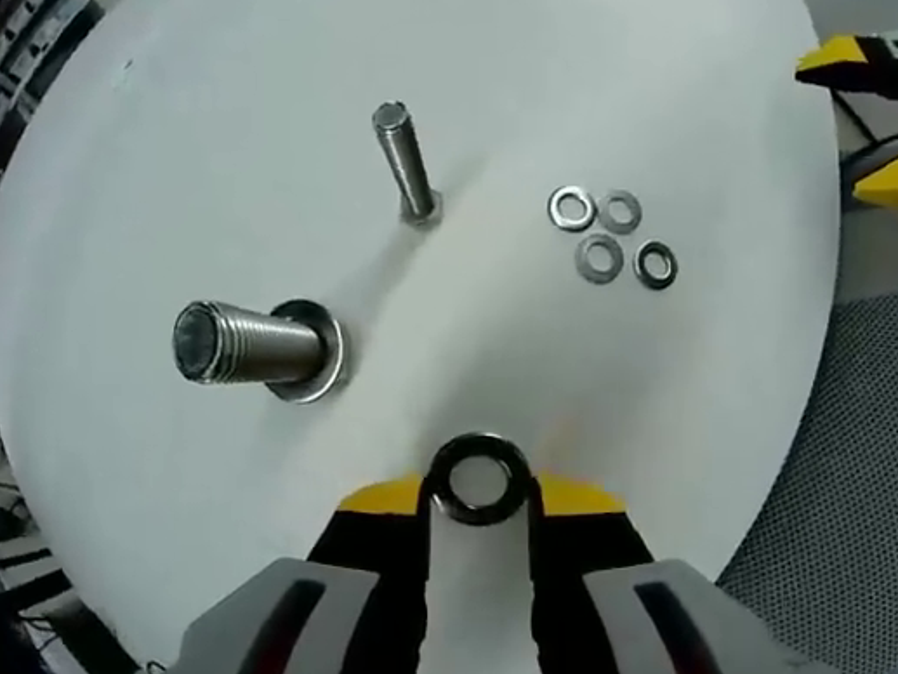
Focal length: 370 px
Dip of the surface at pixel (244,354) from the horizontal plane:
90 degrees
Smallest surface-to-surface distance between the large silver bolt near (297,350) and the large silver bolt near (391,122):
1.8 in
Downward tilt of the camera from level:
84 degrees
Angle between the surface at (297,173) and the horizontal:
0 degrees
